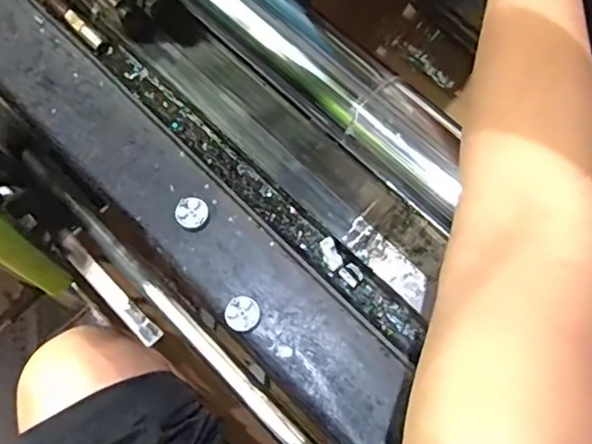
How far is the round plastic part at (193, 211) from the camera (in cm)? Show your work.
Endpoints: (174, 213), (209, 213)
Physical size ≈ 3.3 cm
Size in pixels = 209 − 174 = 35 px
Focal length ≈ 580 px
Depth = focal length × physical size / size in pixels = 580 × 3.3 / 35 = 54.7 cm
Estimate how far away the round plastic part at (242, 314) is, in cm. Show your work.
Endpoints: (242, 295), (242, 333)
Physical size ≈ 3.3 cm
Size in pixels = 333 − 295 = 38 px
Depth = focal length × physical size / size in pixels = 580 × 3.3 / 38 = 50.4 cm
